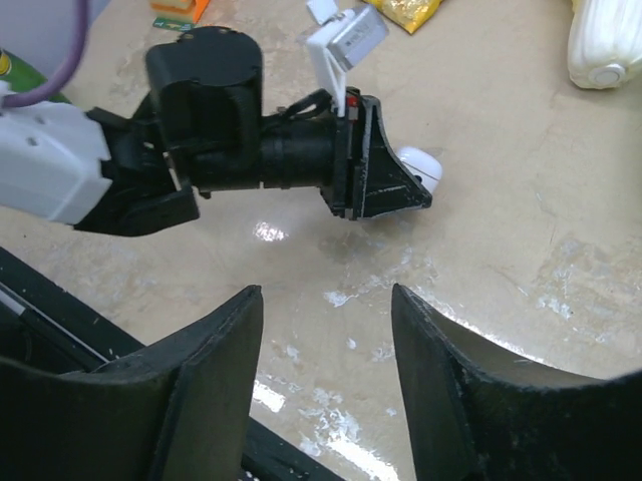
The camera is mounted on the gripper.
[request] Is point <2, 279> or point <581, 209> the nearer one? Reply in plain English.
[reply] Comparing point <2, 279> with point <581, 209>, the nearer to the camera is point <581, 209>.
[request] How much farther away does point <497, 98> sit than point <414, 191>? Answer in cm. Reply in plain English.
[reply] Point <497, 98> is more remote from the camera than point <414, 191> by 7.8 cm.
[request] Nearer to camera: point <431, 140>, or point <619, 313>? Reply in plain English.
[reply] Of the two, point <431, 140> and point <619, 313>, the one nearest the camera is point <619, 313>.
